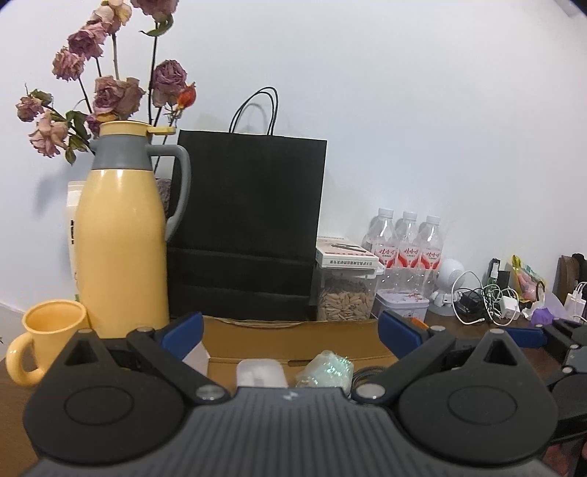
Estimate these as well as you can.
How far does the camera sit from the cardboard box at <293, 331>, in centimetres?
About 35.5 centimetres from the camera.
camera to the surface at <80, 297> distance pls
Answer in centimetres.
I'd say 28.3 centimetres.
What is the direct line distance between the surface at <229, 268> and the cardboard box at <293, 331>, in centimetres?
Approximately 16.4 centimetres.
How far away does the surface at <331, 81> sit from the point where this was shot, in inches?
Maybe 20.2 inches.
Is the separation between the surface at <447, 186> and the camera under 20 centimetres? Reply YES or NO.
NO
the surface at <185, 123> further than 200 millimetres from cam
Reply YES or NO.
YES
